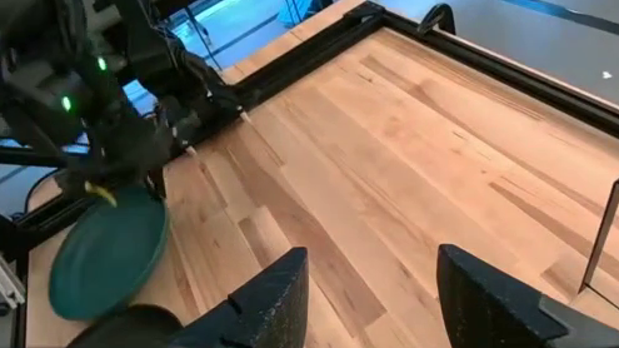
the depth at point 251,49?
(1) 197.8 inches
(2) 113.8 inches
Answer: 2
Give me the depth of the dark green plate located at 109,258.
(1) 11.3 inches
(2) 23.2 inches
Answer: 2
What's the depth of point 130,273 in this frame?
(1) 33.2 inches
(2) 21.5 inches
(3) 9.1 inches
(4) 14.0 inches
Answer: 2
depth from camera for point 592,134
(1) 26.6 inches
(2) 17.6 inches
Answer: 2
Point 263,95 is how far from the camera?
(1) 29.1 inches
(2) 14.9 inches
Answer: 1
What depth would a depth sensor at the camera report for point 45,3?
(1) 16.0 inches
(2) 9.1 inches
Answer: 1
